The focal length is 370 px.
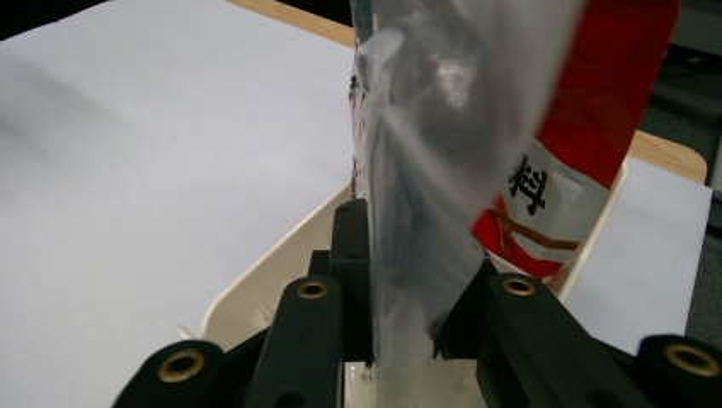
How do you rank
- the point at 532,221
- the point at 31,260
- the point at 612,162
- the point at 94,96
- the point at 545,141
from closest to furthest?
1. the point at 612,162
2. the point at 545,141
3. the point at 532,221
4. the point at 31,260
5. the point at 94,96

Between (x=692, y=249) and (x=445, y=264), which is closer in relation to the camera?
(x=445, y=264)

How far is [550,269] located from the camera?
186 millimetres

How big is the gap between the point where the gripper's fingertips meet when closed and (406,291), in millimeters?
41

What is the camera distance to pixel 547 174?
0.17m

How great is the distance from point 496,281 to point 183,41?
21.17 inches

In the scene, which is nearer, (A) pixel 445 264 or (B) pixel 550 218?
(A) pixel 445 264

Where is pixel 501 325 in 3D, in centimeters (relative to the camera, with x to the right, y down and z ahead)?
(2.5, 2.1, 6.5)

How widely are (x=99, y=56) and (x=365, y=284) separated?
0.54m

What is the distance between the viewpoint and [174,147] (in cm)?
35.7

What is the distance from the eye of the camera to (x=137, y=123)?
37.9cm

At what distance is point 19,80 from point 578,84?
562 mm

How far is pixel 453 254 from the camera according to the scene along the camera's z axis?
7.1cm

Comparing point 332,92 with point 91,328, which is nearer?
point 91,328

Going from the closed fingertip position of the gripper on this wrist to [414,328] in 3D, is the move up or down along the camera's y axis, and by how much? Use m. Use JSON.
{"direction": "down", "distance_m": 0.019}

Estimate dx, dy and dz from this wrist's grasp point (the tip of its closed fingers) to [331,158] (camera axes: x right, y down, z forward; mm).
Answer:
(-36, -49, 233)

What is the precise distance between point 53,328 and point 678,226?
1.558 feet

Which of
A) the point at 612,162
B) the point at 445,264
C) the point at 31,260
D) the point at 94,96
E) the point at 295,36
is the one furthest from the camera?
the point at 295,36

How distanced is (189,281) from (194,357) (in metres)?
0.23

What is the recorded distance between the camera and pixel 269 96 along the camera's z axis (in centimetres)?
40.8

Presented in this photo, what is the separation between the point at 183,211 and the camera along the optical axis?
0.31 metres

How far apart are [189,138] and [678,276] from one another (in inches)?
17.01

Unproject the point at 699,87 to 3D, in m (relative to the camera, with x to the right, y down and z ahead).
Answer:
(1.421, -0.491, 1.547)

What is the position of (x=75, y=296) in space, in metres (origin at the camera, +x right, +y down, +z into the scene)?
(-0.202, 0.066, 0.260)

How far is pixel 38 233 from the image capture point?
0.29m

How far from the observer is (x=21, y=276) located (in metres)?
0.27

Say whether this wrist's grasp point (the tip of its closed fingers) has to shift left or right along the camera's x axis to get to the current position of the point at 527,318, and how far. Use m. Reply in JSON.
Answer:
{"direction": "right", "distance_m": 0.020}
